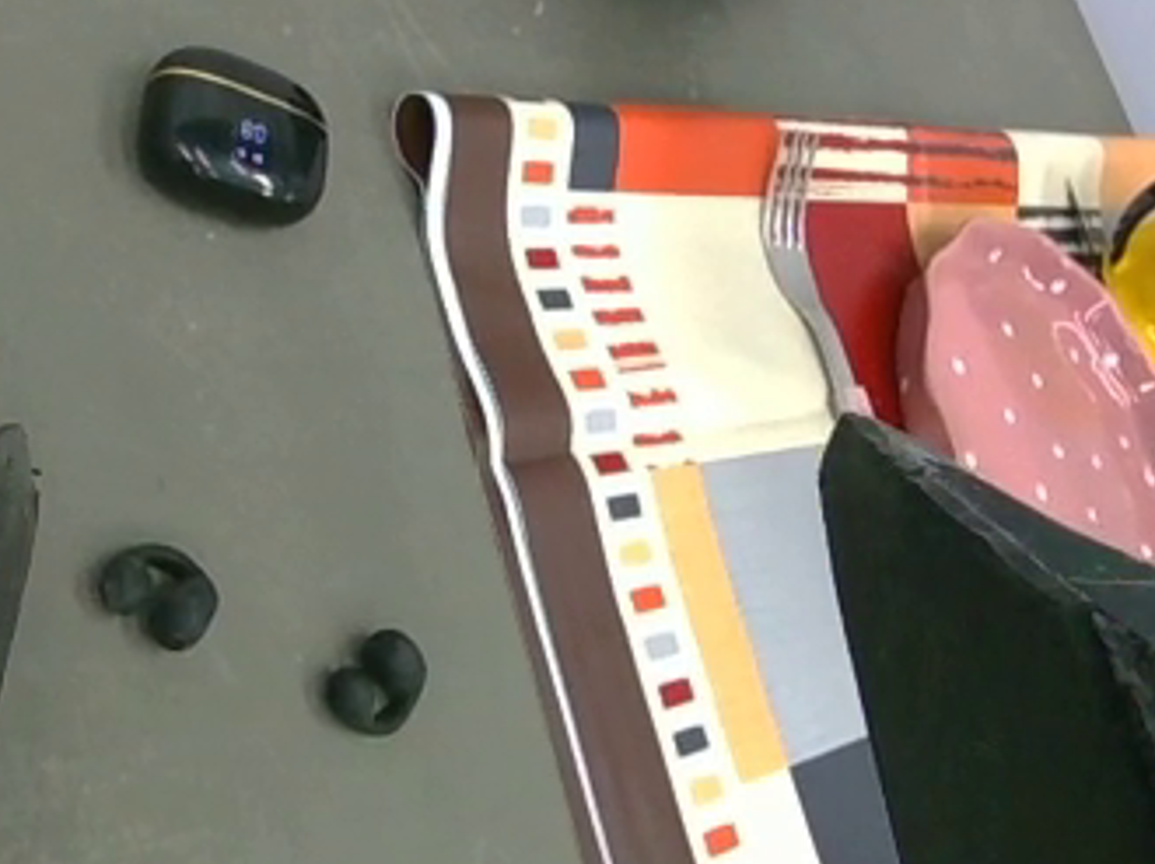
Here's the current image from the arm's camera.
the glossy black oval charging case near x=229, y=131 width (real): 2.1 inches
